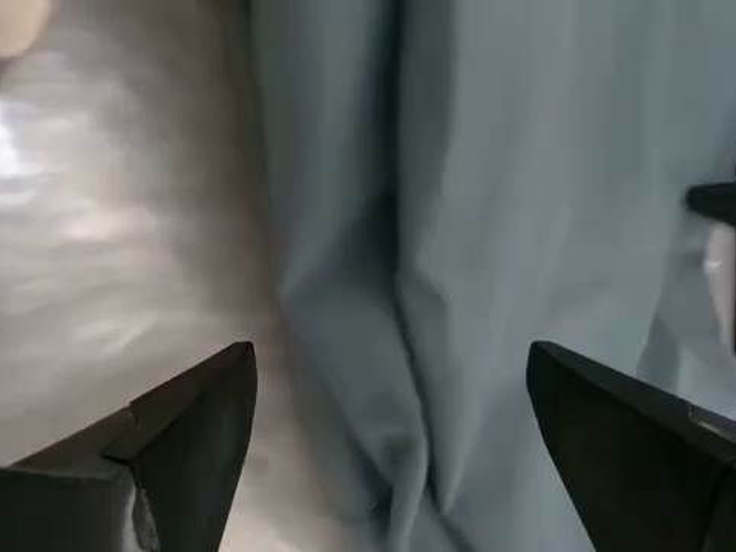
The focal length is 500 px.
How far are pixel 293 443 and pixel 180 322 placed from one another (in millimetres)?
56

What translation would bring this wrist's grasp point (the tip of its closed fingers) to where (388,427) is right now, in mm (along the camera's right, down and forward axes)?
(1, 26, 42)

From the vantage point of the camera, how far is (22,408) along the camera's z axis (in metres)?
0.09

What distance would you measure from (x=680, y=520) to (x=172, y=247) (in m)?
0.10

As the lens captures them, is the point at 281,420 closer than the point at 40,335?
No

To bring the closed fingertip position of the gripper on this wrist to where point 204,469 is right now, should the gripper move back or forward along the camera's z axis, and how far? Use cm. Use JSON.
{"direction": "back", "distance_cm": 3.4}

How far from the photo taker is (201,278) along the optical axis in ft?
0.39

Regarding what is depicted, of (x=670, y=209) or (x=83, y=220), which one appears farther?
(x=670, y=209)

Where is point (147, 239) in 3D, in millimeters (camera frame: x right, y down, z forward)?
(-49, -8, 108)

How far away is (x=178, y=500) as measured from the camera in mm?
67

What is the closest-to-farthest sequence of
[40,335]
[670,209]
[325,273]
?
[40,335] < [325,273] < [670,209]

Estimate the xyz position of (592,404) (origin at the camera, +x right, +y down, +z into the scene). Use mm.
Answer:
(37, 21, 83)

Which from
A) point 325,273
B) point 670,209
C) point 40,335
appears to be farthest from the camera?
point 670,209

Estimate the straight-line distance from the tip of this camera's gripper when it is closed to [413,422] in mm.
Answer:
50

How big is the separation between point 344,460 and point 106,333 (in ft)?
0.29

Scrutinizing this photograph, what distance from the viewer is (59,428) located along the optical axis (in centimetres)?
10.0

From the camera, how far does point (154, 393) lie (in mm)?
78

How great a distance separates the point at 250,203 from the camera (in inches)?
5.11

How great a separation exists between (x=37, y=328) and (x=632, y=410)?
106 millimetres

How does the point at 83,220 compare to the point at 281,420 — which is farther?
the point at 281,420

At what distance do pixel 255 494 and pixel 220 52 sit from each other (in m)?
0.12

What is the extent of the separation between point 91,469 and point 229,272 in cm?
7.4

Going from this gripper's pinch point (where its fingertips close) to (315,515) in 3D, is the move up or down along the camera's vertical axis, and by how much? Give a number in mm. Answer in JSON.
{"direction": "down", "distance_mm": 57}

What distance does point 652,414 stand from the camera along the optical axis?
72 millimetres

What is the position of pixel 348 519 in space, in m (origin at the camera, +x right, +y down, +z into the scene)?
(-0.007, 0.082, 0.166)

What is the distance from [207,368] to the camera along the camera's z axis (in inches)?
3.51

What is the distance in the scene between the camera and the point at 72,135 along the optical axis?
0.10 meters
